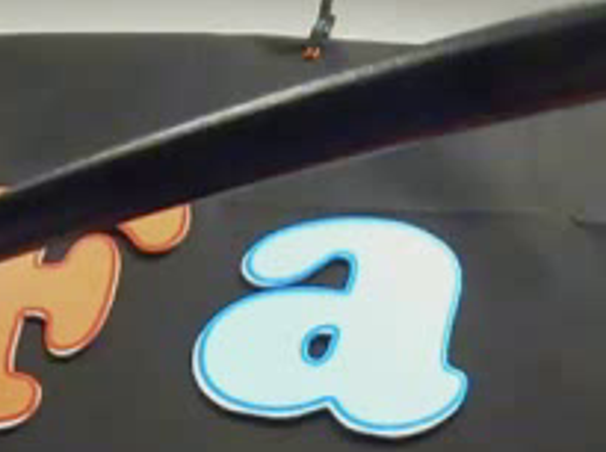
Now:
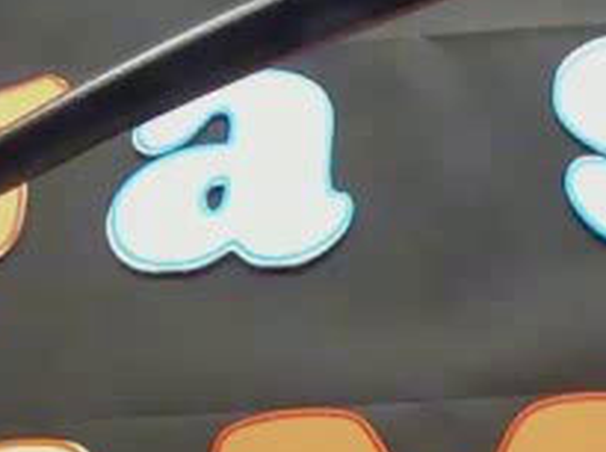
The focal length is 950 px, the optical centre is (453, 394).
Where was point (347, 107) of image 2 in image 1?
[478, 281]
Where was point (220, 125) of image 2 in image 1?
[339, 270]
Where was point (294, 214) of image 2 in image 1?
[402, 382]
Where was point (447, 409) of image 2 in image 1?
out of view
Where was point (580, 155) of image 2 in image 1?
out of view
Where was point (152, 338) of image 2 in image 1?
out of view
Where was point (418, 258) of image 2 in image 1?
out of view
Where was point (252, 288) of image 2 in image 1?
out of view
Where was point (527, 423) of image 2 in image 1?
out of view
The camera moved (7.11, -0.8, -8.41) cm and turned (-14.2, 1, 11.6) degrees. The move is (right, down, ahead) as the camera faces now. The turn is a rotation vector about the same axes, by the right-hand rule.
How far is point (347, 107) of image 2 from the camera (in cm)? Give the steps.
Match in image 1: (478, 281)
Lens distortion: too large to triangulate
Depth by eye: about 89.7 cm
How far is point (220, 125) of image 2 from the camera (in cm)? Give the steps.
Match in image 1: (339, 270)
Lens distortion: too large to triangulate
Depth by eye: about 90.1 cm
